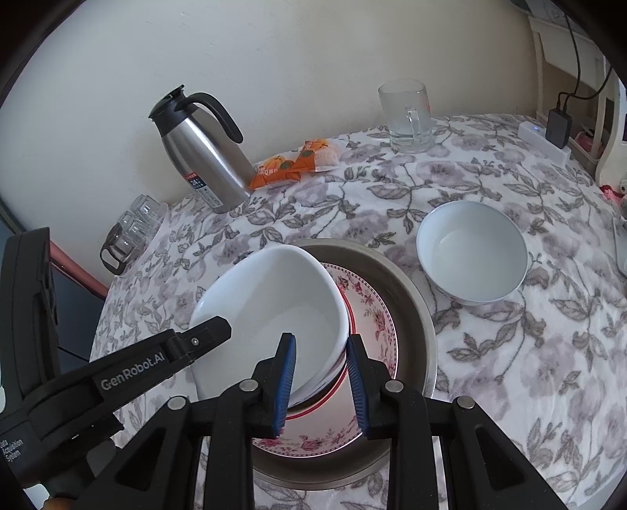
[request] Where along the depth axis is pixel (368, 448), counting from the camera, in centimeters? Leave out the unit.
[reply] 14.1
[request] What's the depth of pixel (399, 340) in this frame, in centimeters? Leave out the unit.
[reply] 17.3
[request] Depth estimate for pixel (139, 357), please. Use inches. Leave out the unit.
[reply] 2.8
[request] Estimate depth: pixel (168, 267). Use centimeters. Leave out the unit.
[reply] 45.4
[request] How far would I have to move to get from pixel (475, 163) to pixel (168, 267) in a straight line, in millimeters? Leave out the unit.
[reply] 619
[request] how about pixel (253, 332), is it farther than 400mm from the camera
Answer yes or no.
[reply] No.
